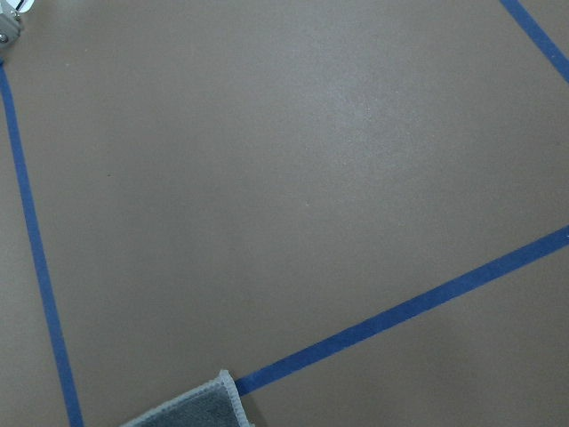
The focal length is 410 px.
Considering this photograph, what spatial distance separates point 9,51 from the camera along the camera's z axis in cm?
39.4

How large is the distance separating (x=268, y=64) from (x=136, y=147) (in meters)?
0.125

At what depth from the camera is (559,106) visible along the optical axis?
266 millimetres

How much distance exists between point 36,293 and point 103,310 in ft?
0.205

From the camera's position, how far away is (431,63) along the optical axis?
295mm

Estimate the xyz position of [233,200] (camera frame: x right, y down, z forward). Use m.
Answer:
(-0.037, -0.008, 0.298)

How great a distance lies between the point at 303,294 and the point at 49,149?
9.95 inches

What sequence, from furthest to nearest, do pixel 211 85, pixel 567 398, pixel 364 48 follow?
pixel 211 85 → pixel 364 48 → pixel 567 398

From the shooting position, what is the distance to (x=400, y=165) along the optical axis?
10.96 inches

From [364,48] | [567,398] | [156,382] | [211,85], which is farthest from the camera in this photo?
[211,85]

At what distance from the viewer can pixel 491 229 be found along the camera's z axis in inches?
10.00

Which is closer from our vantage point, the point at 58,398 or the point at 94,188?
the point at 58,398

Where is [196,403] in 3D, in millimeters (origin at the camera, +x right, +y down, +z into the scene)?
(-56, 122, 262)

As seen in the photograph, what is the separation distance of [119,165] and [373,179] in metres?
0.200

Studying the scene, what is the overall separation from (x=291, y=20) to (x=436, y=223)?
19.9 cm

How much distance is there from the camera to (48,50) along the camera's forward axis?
15.11 inches

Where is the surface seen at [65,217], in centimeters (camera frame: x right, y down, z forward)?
(-17.5, 0.4, 32.6)

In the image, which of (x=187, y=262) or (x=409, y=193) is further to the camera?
(x=187, y=262)

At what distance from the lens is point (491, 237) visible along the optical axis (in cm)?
25.3

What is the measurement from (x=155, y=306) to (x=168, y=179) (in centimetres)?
9.6

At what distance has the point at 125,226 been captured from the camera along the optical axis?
1.023 ft

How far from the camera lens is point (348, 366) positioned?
24.9cm

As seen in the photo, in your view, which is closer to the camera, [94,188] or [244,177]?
[244,177]
